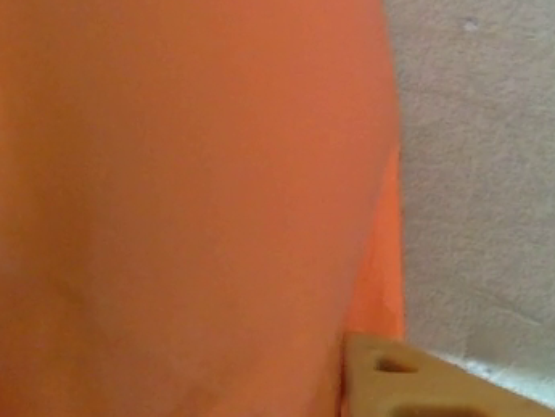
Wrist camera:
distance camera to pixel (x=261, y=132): 0.08 meters
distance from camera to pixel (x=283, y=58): 0.08 meters
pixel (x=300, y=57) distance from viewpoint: 0.08 meters
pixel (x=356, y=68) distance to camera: 0.08 meters
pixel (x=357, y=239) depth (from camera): 0.09 meters
